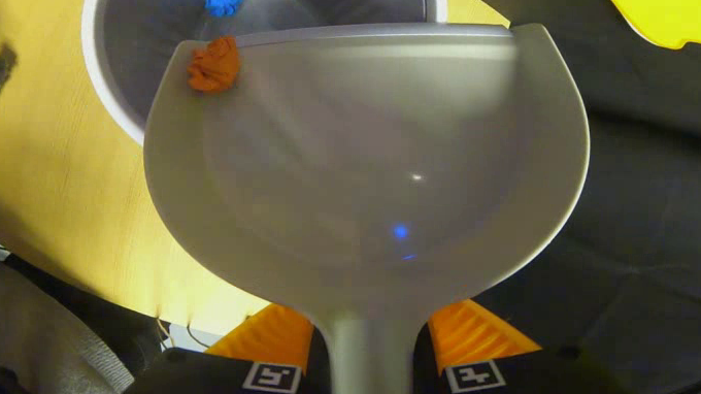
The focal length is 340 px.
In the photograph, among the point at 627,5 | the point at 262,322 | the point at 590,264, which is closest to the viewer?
the point at 262,322

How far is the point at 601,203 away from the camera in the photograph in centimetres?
49.0

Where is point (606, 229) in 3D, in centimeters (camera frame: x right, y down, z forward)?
(47.8, 9.8, 48.8)

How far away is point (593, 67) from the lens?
1.176 feet

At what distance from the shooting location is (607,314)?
18.95 inches

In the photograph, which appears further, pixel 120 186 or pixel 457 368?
pixel 120 186

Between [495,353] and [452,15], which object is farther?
[452,15]

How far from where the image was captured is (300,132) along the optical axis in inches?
6.78

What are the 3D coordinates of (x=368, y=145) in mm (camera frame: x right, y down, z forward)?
(9, -30, 171)

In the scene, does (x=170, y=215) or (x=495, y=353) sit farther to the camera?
(x=170, y=215)

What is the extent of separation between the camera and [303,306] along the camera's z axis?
119 mm

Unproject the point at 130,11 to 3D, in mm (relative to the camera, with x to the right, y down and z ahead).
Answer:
(-169, -143, 167)

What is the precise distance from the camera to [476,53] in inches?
6.03

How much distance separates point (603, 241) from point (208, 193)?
2.154 feet

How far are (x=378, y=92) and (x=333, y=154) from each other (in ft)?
0.15

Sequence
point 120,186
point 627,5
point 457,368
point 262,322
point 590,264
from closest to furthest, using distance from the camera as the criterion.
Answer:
1. point 457,368
2. point 262,322
3. point 627,5
4. point 120,186
5. point 590,264

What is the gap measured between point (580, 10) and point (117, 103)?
0.45 m

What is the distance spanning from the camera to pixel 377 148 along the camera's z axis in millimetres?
171

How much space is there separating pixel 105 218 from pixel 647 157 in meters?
0.88

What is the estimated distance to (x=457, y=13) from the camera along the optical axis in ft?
1.31

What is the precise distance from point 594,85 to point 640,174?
205 mm

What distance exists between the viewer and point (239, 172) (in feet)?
0.56

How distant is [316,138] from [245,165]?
0.138 feet
